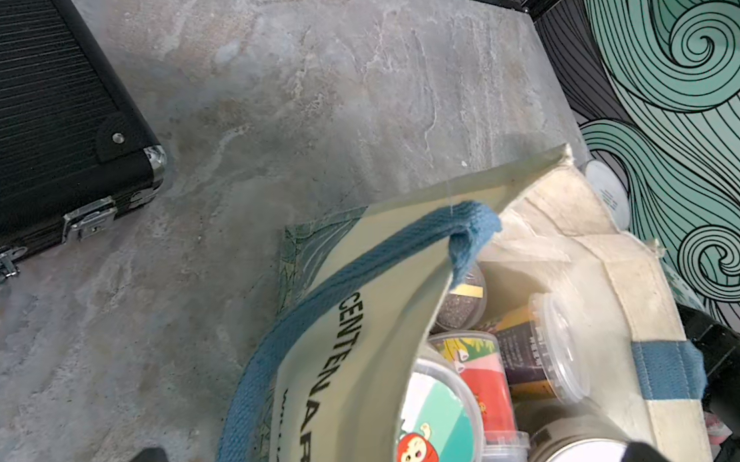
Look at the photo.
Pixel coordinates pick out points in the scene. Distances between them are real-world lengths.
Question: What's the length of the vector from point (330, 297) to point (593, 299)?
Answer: 20.3 cm.

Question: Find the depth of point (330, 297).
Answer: 19.0 cm.

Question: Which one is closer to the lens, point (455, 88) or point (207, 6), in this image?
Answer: Point (207, 6).

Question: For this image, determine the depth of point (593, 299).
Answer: 30.1 cm.

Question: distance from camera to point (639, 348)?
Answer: 29.6 cm.

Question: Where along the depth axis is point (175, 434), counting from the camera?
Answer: 29.8 cm.

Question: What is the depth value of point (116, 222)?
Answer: 31.9 cm.

